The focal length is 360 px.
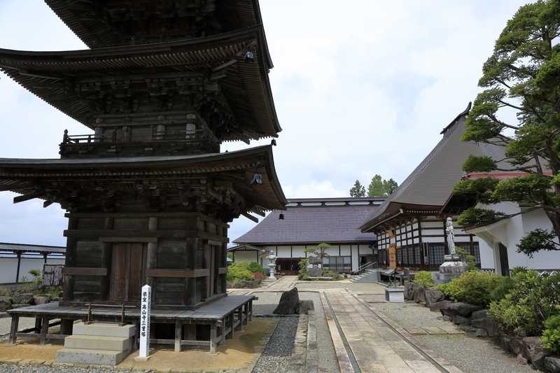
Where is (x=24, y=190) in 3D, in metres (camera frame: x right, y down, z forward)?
(-6.68, 0.11, 9.52)

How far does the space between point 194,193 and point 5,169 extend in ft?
13.1

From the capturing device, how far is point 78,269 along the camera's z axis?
8.75m

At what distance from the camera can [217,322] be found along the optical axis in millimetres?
7711

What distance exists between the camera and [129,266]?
8859mm

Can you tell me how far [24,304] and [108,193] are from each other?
388 inches

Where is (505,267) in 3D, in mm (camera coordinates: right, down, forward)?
(9730, 3511, 15703)

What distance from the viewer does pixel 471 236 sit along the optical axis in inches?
898

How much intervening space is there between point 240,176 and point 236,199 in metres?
2.26

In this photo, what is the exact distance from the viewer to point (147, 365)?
6.95 metres

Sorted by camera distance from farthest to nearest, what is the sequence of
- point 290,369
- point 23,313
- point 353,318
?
point 353,318 > point 23,313 > point 290,369

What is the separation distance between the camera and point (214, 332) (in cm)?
774

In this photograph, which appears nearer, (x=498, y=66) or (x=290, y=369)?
(x=290, y=369)

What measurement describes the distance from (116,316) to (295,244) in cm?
3154

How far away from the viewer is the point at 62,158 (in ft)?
29.6

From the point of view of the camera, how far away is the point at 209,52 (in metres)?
8.14

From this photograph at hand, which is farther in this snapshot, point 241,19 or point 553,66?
point 241,19

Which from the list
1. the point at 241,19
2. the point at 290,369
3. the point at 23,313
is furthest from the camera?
the point at 241,19

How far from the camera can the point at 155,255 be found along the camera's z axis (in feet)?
28.0

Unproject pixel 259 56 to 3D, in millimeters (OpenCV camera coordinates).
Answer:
(-481, -3033, 8461)

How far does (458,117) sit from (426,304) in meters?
18.5

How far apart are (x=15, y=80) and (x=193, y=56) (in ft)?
16.8

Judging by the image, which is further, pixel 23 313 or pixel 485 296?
pixel 485 296
